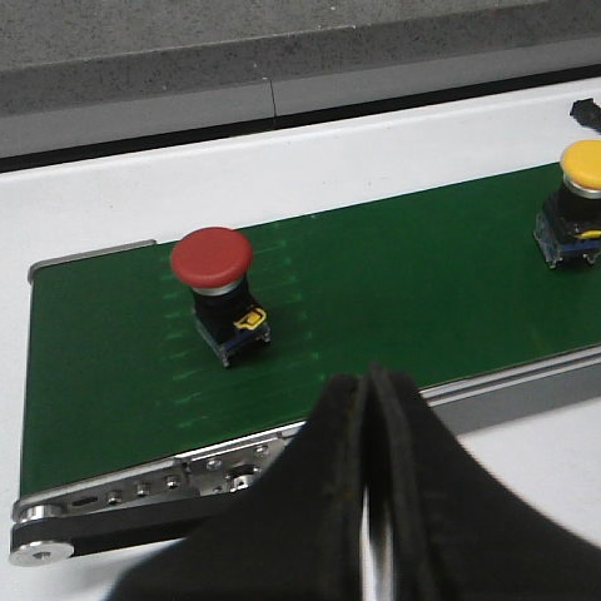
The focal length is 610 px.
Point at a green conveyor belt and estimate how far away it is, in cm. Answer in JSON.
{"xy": [431, 284], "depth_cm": 37.6}
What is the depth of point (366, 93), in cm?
58.3
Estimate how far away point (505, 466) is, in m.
0.37
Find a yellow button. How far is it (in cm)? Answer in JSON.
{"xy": [595, 163], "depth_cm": 33.0}
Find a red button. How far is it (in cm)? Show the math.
Pixel: (210, 257)
Endpoints: (170, 257), (252, 257)
Size in pixels = 252 - 170 = 82 px
True size: about 3.9 cm
Distance from the camera = focal length * true size / size in pixels = 610 * 3.9 / 82 = 29.0 cm
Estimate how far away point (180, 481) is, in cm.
31.1
